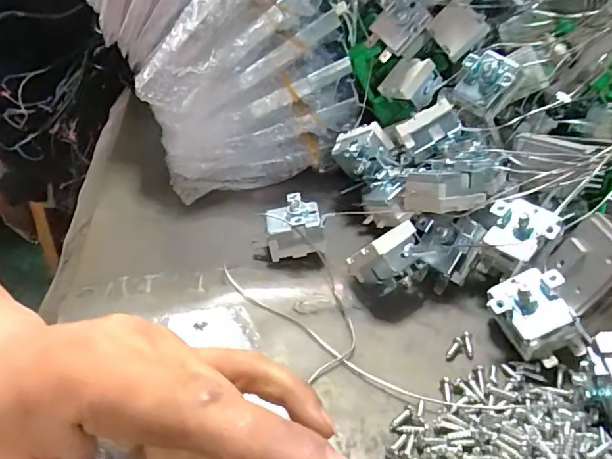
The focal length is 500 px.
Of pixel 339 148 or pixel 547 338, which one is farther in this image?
pixel 339 148

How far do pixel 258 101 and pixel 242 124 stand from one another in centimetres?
2.1

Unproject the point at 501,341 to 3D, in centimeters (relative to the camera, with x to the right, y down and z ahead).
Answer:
(10.2, 5.9, 26.2)

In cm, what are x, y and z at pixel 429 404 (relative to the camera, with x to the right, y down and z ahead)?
(5.6, 8.0, 22.7)

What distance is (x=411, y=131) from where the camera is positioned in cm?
31.2

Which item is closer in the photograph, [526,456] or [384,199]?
[526,456]

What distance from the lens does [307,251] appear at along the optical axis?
12.43 inches

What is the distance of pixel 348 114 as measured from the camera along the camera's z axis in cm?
39.8

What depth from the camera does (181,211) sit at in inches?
14.28

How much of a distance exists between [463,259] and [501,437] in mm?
107

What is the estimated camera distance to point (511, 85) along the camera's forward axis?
1.055 ft

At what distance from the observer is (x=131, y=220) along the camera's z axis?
35.8 centimetres

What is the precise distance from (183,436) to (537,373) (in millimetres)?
190

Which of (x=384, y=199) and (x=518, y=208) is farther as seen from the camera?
(x=384, y=199)

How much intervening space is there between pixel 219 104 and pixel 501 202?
21.0 cm

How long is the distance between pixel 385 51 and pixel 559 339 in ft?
0.764

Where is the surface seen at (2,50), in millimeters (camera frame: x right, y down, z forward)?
(-542, -319, 872)

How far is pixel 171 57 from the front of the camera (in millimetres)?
346

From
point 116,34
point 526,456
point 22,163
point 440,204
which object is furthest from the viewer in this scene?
point 22,163

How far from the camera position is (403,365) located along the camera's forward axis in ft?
0.827

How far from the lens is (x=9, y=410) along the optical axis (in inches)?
5.19

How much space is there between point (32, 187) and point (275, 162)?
2.891 feet

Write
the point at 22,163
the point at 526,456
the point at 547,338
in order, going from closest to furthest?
the point at 526,456 < the point at 547,338 < the point at 22,163
